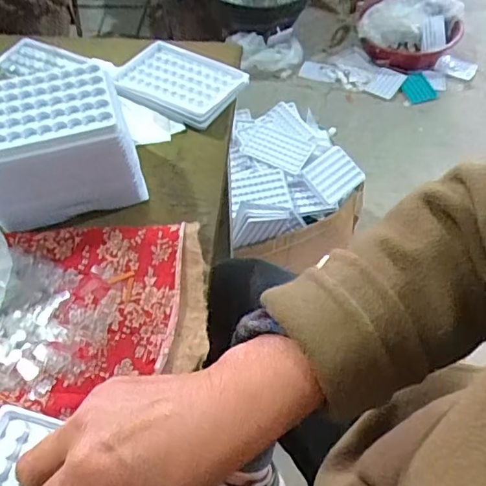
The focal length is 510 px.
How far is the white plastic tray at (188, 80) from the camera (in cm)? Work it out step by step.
Endpoints: (118, 67), (225, 108)
True size ≈ 12.9 cm
Apparent size = √((225 - 118)² + (108 - 67)²) = 115 px
Distance from the camera = focal length × true size / apparent size = 510 × 12.9 / 115 = 57.2 cm
